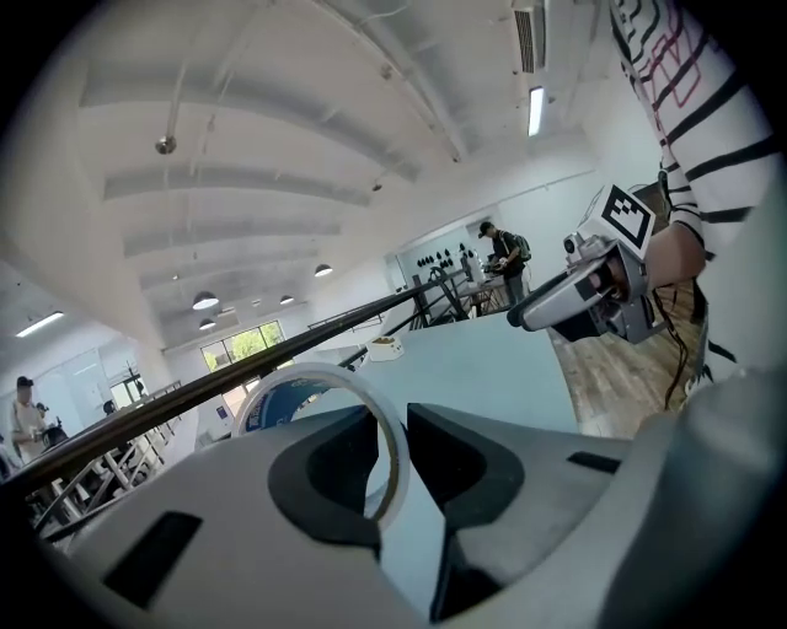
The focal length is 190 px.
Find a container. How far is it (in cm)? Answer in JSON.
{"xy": [384, 350], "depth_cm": 83.0}
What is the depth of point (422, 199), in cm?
399.4
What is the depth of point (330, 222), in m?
4.90
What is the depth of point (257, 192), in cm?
242.1
